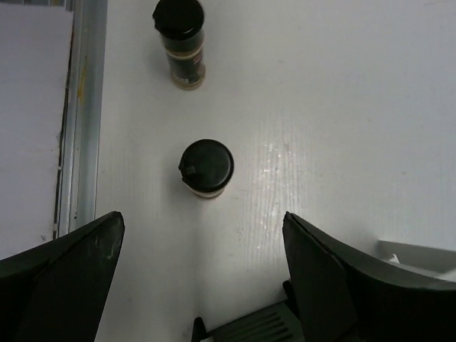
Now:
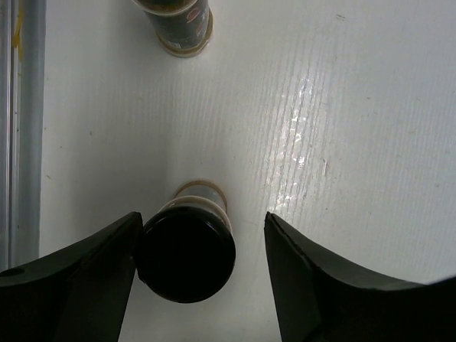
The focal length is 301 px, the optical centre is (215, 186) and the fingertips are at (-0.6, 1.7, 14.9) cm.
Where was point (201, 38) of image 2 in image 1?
[199, 77]
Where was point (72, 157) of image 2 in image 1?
[118, 158]
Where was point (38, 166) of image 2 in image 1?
[92, 171]
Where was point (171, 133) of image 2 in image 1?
[184, 136]
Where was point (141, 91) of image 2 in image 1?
[163, 112]
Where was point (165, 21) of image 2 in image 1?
[182, 62]
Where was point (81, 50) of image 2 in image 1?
[123, 92]
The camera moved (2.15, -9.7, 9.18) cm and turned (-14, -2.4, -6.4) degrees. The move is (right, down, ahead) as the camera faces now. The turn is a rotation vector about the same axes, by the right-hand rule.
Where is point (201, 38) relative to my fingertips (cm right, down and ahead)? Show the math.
Same point in image 1: (199, 77)
Lens distortion: small
Without the rotation = (199, 77) rotated by (14, 2.4, 6.4) degrees = (229, -17)
Disparity in y = -17 - 38 = -55 px
Pixels from centre = -17 - 186 = -203 px
Depth = (focal length * move down - pixels from centre * move ahead) / disparity = (301 * (-9.7) - (-203) * 9.18) / (-55) = (-2919.7 - (-1863.54)) / (-55) = -1056.16 / (-55) = 19.2 cm
Right of the camera = (x - centre x) * depth / focal length = (201 - 215) * 19.2 / 301 = -0.9 cm
Down from the camera = (y - centre y) * depth / focal length = (38 - 186) * 19.2 / 301 = -9.4 cm
From the fingertips = (right, down, depth) - fingertips = (-0.9, -9.4, 19.2) - (-0.6, 1.7, 14.9) = (-0.3, -11.1, 4.3) cm
Between the fingers? no
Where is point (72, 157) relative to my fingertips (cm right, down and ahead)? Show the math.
Same point in image 1: (118, 158)
Lens distortion: small
Without the rotation = (118, 158) rotated by (14, 2.4, 6.4) degrees = (135, 71)
Disparity in y = 71 - 157 = -86 px
Pixels from centre = 71 - 186 = -115 px
Depth = (focal length * move down - pixels from centre * move ahead) / disparity = (301 * (-9.7) - (-115) * 9.18) / (-86) = (-2919.7 - (-1055.7)) / (-86) = -1864 / (-86) = 21.7 cm
Right of the camera = (x - centre x) * depth / focal length = (72 - 215) * 21.7 / 301 = -10.3 cm
Down from the camera = (y - centre y) * depth / focal length = (157 - 186) * 21.7 / 301 = -2.1 cm
From the fingertips = (right, down, depth) - fingertips = (-10.3, -2.1, 21.7) - (-0.6, 1.7, 14.9) = (-9.7, -3.8, 6.8) cm
Between the fingers? no
